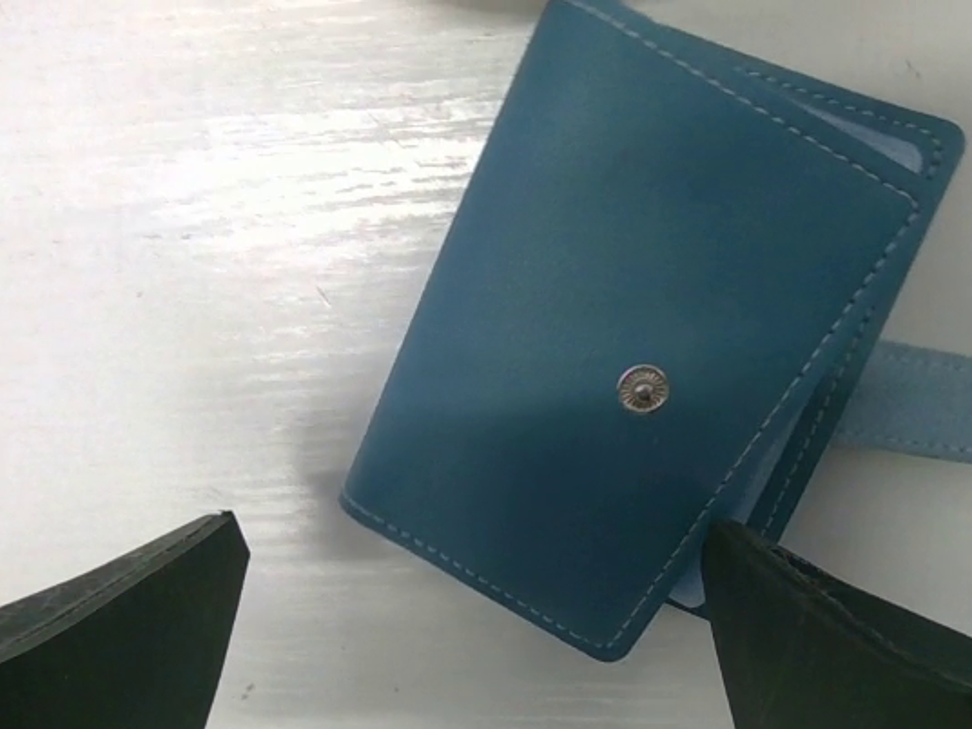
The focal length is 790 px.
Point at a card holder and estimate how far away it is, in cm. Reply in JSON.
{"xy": [699, 200], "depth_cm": 13.3}
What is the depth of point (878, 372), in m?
0.155
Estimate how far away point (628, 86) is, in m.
0.130
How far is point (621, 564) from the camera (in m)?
0.153
